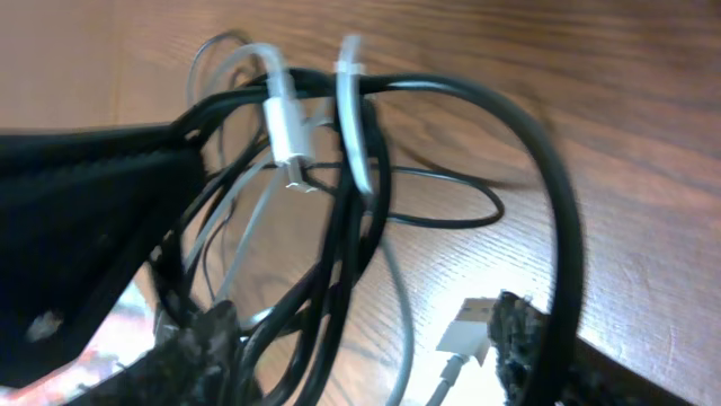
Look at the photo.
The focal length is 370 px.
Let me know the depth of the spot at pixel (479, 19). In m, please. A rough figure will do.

0.24 m

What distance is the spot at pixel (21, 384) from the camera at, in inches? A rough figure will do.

4 in

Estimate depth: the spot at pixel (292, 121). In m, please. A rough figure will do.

0.10 m

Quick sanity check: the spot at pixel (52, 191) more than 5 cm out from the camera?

yep

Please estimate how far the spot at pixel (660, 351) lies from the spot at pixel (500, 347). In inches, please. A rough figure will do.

6 in

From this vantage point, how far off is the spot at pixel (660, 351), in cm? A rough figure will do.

18 cm

